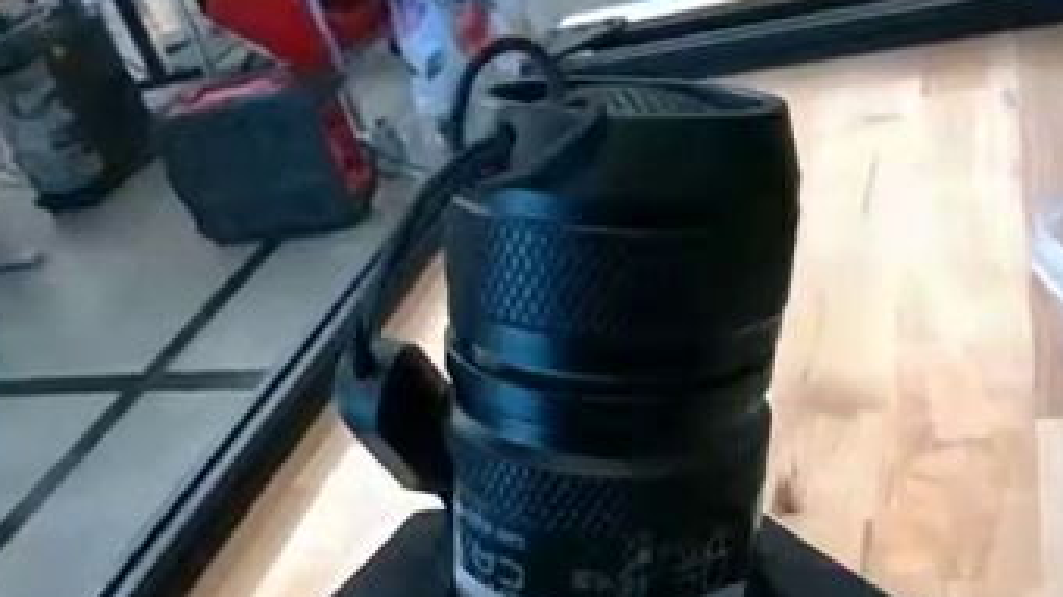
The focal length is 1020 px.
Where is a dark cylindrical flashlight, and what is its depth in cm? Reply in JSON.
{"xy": [623, 232], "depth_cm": 7.0}
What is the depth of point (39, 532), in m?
1.967
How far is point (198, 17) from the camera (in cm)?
327.2
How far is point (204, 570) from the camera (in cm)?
37.9
